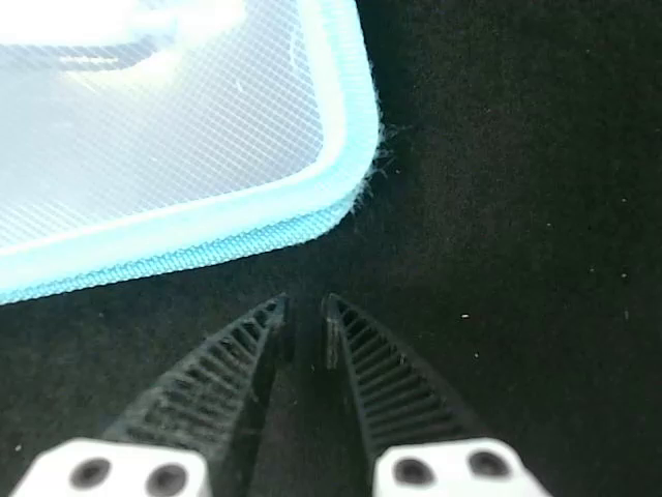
How much distance separates the camera from the spot at <215, 321>?
A. 0.154 m
B. 0.250 m
=> A.
In this picture, how far from the camera is the spot at <91, 115>?
A. 0.153 m
B. 0.077 m
=> A.
Does the spot at <216, 297> sit beyond the 0.1 m mark from the camera?
A. No
B. Yes
=> B.
